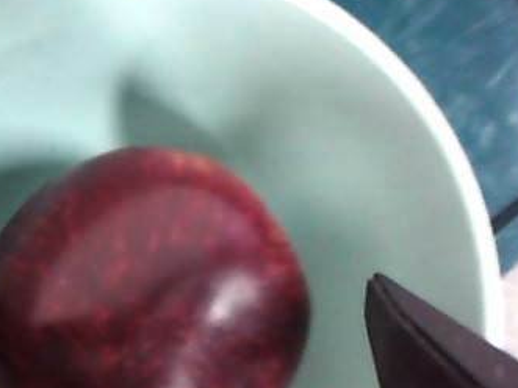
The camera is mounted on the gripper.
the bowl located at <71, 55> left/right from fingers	22 mm to the left
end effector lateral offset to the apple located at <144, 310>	5 mm to the left
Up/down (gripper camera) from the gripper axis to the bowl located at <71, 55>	Up
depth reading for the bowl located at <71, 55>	148 mm
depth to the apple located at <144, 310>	111 mm
